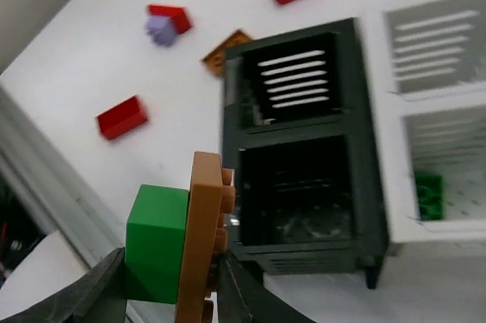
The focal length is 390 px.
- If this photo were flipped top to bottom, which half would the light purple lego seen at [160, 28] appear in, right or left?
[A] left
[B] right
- [A] left
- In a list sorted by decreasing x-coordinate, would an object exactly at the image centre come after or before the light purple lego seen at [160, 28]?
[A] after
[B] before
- [B] before
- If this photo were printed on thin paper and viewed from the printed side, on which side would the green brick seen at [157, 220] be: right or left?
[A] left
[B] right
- [A] left
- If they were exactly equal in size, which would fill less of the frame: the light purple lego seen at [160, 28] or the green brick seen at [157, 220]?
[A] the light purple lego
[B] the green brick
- [A] the light purple lego
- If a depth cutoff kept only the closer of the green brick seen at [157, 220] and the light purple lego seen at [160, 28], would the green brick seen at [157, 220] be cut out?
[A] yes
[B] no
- [B] no
